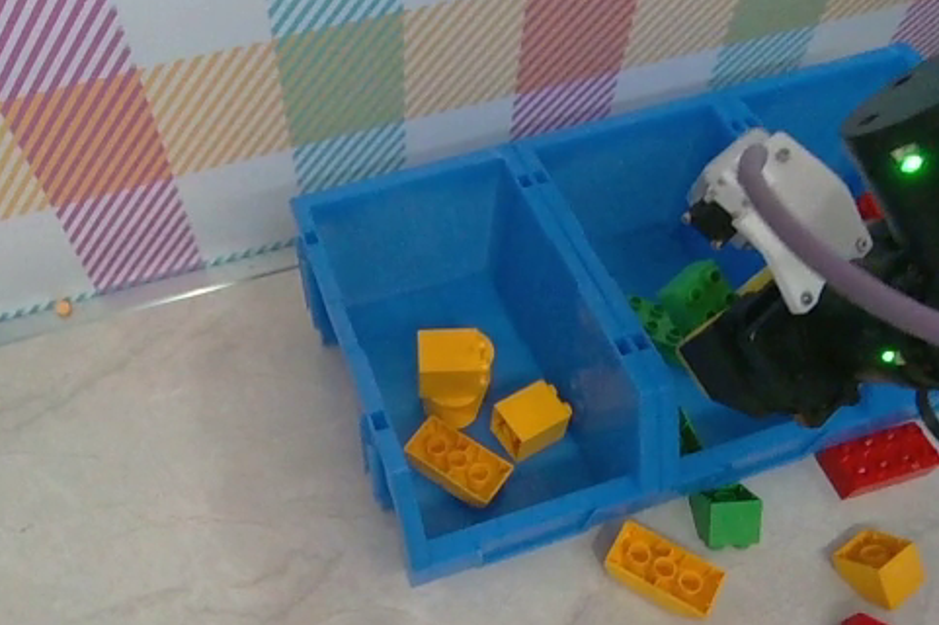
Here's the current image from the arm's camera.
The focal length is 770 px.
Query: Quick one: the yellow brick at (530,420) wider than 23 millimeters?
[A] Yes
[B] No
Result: A
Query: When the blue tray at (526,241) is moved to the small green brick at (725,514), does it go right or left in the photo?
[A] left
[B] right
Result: B
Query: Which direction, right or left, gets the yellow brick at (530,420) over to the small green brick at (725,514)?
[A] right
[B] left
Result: A
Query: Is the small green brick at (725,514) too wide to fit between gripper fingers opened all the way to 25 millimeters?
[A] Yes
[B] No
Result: A
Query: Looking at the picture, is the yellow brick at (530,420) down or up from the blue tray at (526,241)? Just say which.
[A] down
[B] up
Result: A
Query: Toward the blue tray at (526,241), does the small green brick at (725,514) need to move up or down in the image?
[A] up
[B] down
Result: A
